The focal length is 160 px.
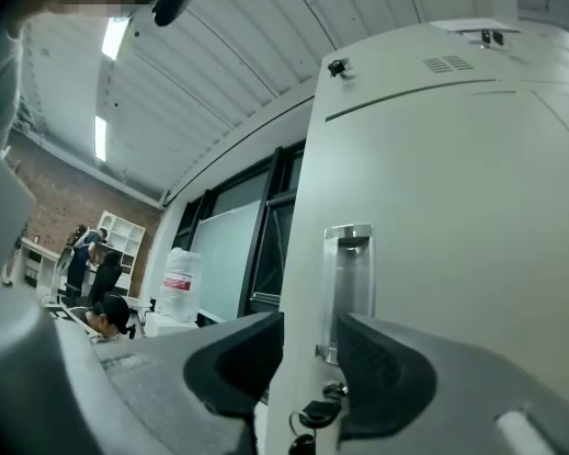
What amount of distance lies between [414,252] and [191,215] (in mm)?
3890

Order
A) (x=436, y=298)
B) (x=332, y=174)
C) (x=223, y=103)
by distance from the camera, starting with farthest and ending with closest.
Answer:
(x=223, y=103)
(x=332, y=174)
(x=436, y=298)

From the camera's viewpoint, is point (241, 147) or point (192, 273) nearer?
point (192, 273)

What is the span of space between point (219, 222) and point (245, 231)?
2.241ft

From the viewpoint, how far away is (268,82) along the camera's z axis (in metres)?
1.35

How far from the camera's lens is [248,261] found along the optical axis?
1.29 meters

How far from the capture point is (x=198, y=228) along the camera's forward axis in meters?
2.61

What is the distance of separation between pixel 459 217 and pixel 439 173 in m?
0.04

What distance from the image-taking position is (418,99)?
0.425ft

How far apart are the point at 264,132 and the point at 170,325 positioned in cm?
182.2

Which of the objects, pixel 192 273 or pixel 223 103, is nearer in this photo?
pixel 192 273

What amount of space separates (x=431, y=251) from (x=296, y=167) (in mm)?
1795

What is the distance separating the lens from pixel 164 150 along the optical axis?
8.000 feet

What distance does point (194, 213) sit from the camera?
3336 millimetres

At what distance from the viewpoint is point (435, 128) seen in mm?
107

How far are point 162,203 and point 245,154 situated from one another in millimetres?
3163

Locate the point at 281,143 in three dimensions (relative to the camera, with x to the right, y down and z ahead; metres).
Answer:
(-0.052, -0.916, 1.700)

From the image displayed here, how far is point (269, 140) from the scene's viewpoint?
170.7 centimetres

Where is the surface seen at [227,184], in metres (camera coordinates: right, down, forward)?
(-0.890, -0.659, 2.512)

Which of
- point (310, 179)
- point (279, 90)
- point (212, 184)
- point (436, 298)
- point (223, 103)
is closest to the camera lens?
point (436, 298)

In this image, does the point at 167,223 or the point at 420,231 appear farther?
the point at 167,223

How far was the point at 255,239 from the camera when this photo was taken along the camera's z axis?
4.392ft

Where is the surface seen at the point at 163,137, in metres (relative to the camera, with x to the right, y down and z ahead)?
(-1.901, -1.376, 2.155)
